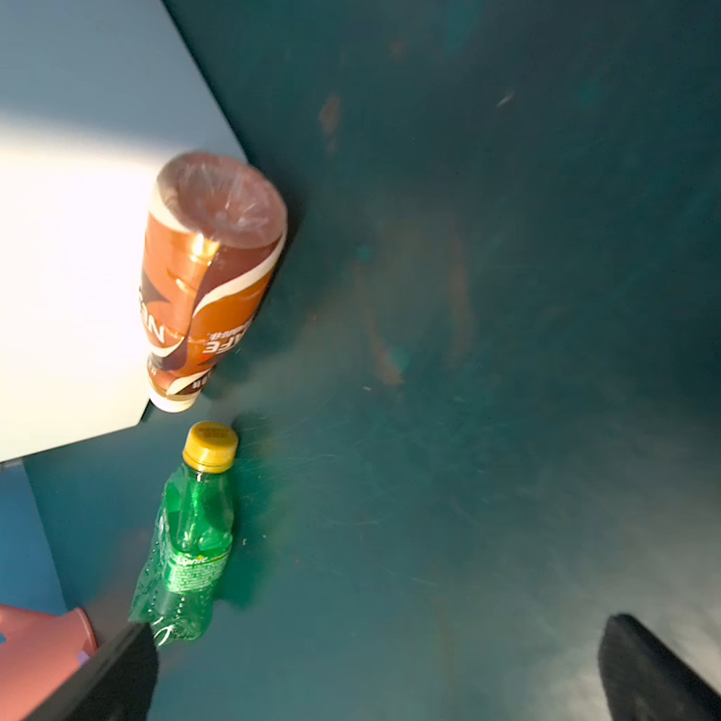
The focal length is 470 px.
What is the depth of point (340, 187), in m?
0.207
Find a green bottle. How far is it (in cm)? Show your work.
Pixel: (192, 531)
Opposite edges: (155, 525), (230, 546)
Size in the image = √((230 - 155)² + (546 - 525)²) = 78 px
True size ≈ 5.1 cm
Distance = focal length × true size / size in the image = 470 × 5.1 / 78 = 30.7 cm
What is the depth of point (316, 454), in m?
0.245
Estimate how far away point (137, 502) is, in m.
0.438
